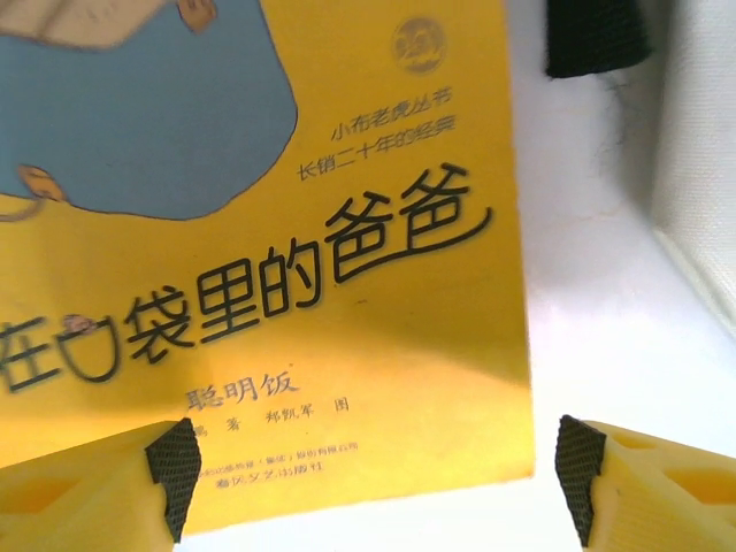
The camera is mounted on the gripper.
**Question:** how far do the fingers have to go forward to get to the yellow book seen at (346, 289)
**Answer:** Close to 1.7cm.

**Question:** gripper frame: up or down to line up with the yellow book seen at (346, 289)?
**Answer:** It's up.

